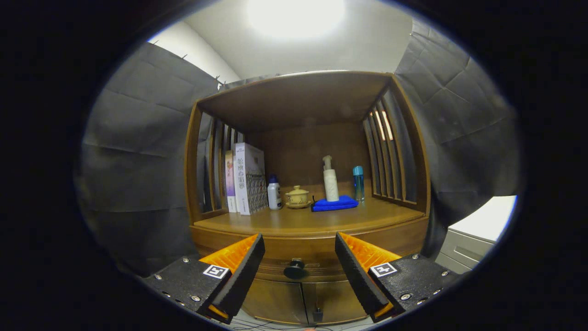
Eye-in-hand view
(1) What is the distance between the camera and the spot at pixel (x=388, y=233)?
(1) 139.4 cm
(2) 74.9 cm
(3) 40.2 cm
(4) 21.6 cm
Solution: (4) 21.6 cm
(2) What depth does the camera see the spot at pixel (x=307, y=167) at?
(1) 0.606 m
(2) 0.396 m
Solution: (1) 0.606 m
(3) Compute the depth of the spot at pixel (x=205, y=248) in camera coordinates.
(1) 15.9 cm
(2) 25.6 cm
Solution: (2) 25.6 cm
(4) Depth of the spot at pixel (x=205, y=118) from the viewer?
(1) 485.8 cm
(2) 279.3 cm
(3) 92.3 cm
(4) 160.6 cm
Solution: (3) 92.3 cm
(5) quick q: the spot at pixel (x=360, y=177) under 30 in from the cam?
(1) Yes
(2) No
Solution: (1) Yes
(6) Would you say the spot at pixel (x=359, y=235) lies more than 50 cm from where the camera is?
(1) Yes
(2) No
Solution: (2) No
